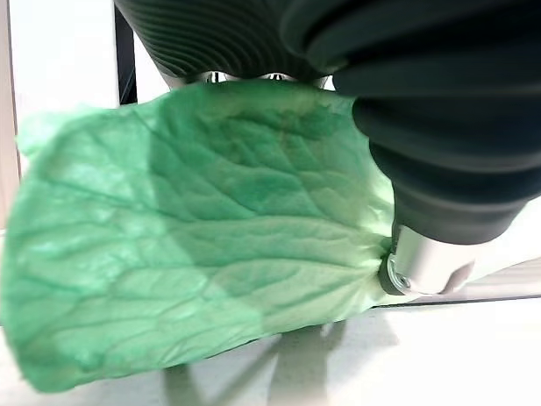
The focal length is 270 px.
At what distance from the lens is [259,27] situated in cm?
6.5

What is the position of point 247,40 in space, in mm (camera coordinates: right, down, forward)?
(-6, -40, 71)

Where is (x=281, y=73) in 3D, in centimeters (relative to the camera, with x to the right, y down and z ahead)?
(0.3, -3.7, 8.2)

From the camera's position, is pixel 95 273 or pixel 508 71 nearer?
pixel 508 71

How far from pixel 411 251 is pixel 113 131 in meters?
0.086

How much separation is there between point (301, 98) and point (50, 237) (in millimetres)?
76

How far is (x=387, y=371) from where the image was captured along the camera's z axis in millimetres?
83

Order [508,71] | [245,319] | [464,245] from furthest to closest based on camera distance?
[245,319] > [464,245] > [508,71]

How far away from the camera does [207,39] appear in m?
0.072

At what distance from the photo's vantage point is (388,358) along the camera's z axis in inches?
3.46

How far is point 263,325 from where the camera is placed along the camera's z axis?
0.294 ft

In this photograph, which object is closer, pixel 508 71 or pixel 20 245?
pixel 508 71

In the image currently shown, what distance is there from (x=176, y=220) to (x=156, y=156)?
0.059 feet

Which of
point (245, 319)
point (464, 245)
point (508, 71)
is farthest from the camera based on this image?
point (245, 319)

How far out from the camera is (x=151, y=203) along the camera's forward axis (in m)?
0.076

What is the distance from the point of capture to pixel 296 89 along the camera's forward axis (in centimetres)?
8.2

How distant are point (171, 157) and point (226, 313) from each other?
0.049 m

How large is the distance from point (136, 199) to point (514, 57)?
8.1 cm

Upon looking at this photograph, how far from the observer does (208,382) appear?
79 millimetres

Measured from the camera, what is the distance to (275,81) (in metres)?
0.085

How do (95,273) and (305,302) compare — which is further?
(305,302)

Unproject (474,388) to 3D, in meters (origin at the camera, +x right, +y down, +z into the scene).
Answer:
(0.062, 0.056, 0.077)
